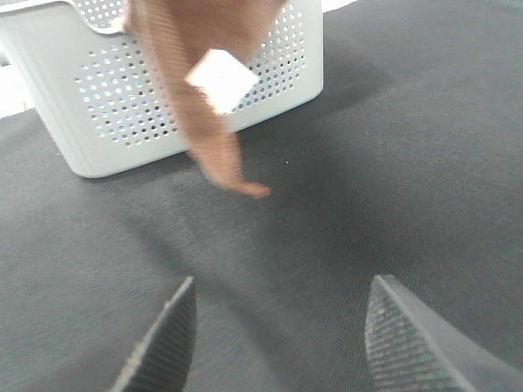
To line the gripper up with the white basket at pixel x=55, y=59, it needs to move 15.9 cm left.
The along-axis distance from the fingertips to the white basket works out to 23.9 cm.
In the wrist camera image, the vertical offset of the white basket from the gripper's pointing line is 5.0 cm up.
